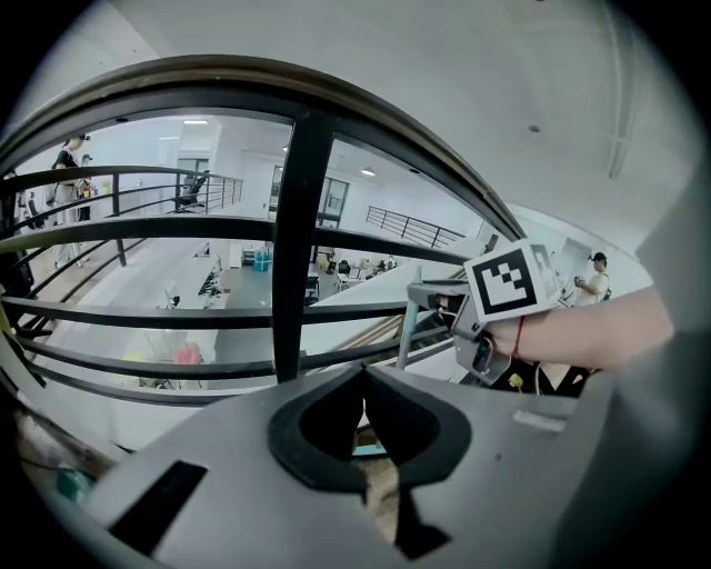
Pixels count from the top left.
> how much behind the spot at (422, 398) is the spot at (432, 251)
[A] 51.4 centimetres
[B] 112.6 centimetres
[C] 34.7 centimetres
[D] 76.0 centimetres
[C]
> Who's closer to the camera, the spot at (486, 260) or the spot at (486, 198)?
[A] the spot at (486, 260)
[B] the spot at (486, 198)
[A]
> what is distance between the spot at (437, 181) and the pole near (406, 335)
[A] 31.8 centimetres
[B] 15.1 centimetres
[C] 7.2 centimetres
[D] 3.4 centimetres
[A]
